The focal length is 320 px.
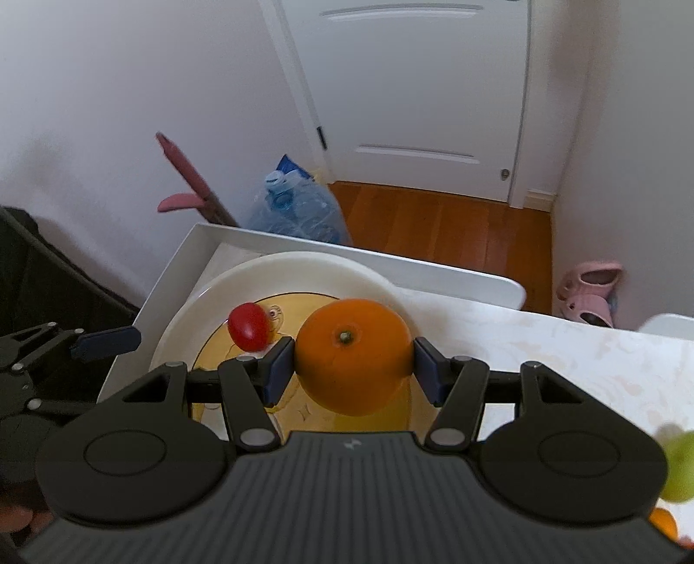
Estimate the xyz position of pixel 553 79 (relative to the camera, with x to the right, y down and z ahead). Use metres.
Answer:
(0.594, -0.553, 0.690)

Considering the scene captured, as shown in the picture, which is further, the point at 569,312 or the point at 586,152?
the point at 586,152

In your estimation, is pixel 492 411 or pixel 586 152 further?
pixel 586 152

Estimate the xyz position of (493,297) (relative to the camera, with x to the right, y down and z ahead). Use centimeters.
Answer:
(9.4, 1.9, 19.9)

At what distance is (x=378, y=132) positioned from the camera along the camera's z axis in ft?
3.719

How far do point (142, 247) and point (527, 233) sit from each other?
126.1 centimetres

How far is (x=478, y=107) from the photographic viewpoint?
0.892 metres

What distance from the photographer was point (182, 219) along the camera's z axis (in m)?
0.772

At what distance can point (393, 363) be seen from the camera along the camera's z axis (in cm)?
12.1

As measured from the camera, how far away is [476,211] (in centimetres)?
120.5

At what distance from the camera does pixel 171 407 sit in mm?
62

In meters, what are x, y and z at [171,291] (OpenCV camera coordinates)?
(-0.154, 0.020, 0.248)

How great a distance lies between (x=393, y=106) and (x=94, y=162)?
3.018 feet

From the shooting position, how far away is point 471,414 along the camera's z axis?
0.211 feet

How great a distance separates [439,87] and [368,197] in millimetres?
582

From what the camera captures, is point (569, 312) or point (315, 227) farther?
point (315, 227)

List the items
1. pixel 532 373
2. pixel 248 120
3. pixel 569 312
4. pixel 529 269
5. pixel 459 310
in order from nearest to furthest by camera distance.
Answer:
1. pixel 532 373
2. pixel 459 310
3. pixel 569 312
4. pixel 248 120
5. pixel 529 269

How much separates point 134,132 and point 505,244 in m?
1.210

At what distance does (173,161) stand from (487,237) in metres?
1.079

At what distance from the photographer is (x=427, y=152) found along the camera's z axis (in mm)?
1133

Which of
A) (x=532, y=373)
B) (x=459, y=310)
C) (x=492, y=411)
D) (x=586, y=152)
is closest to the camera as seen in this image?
(x=532, y=373)

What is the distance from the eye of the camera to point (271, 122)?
3.361ft

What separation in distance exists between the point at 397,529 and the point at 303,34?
115.7 centimetres
